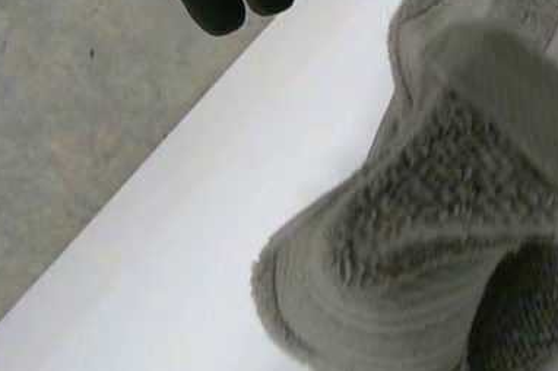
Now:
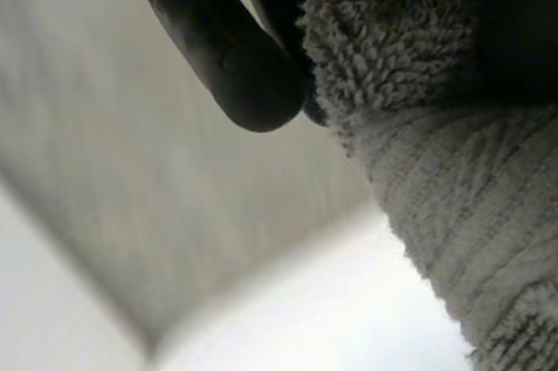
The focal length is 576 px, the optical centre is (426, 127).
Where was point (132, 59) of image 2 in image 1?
out of view
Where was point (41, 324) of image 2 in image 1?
out of view
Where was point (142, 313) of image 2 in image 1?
out of view
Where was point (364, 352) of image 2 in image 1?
[116, 328]
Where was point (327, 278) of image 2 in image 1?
[82, 260]
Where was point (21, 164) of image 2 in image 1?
out of view
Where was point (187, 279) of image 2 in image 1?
out of view
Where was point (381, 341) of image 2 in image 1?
[133, 307]
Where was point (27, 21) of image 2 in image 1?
out of view
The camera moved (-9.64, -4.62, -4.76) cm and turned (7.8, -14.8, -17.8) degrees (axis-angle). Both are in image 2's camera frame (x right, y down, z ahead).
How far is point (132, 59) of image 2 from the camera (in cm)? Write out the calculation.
Match in image 1: out of view, so can't triangulate
Depth by eye ≈ 56.2 cm
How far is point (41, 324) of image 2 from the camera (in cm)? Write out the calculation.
Match in image 1: out of view, so can't triangulate
Depth by eye ≈ 49.5 cm
